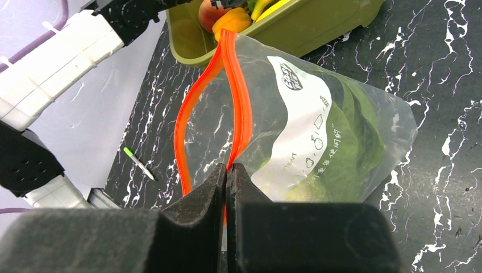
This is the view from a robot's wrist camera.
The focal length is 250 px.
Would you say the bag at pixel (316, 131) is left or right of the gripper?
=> Right
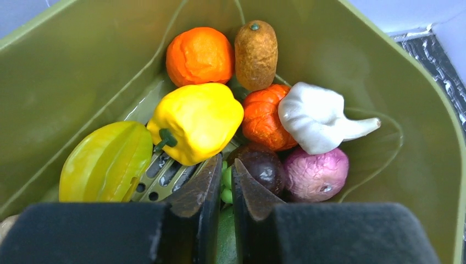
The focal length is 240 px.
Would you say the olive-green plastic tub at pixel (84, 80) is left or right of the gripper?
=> Left
